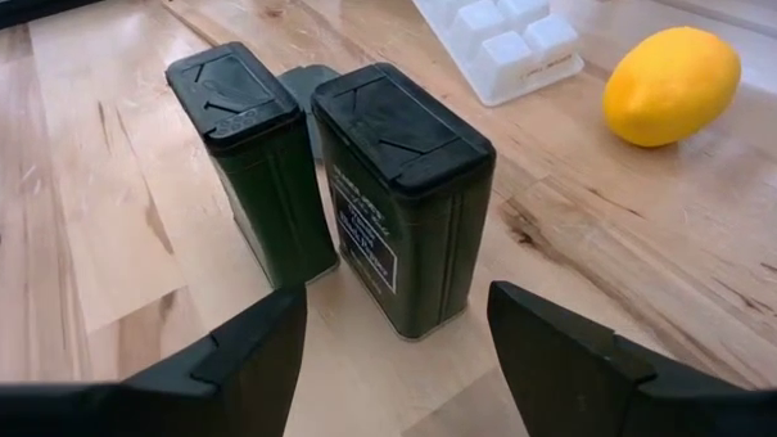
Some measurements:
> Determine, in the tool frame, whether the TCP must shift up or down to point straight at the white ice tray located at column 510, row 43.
up
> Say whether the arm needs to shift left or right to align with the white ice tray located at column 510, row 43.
right
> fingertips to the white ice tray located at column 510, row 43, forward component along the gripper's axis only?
16.4 centimetres
